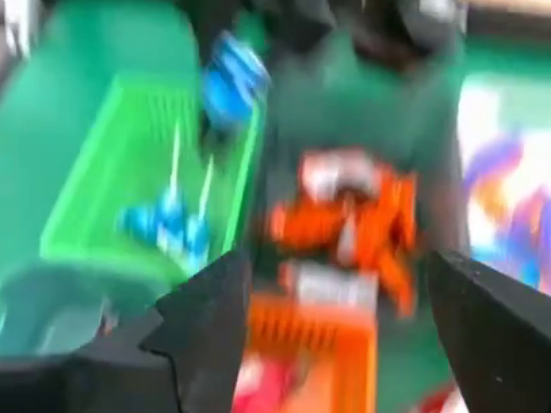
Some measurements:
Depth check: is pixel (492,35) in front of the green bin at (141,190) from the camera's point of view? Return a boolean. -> False
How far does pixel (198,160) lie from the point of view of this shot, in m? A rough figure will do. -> 0.38
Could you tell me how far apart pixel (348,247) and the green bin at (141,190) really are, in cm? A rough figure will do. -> 17
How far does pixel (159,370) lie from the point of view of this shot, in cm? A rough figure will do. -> 6
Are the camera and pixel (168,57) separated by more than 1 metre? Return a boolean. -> False
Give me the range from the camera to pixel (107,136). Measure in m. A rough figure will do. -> 0.33
